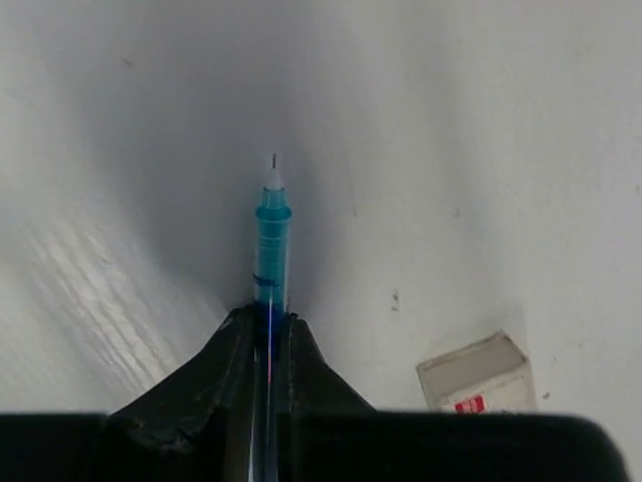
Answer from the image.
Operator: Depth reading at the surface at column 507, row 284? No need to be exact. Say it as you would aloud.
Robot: seven inches
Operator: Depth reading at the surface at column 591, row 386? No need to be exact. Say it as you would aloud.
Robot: eight inches
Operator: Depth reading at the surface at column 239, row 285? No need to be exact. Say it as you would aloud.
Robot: six inches
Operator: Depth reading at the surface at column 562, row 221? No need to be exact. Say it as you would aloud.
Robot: six inches
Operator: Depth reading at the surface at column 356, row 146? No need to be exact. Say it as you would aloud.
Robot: five inches
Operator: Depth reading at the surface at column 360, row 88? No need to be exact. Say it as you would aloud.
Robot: five inches
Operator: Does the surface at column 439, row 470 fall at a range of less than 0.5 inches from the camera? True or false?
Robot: false
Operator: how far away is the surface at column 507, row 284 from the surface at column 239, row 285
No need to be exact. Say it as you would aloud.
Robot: three inches
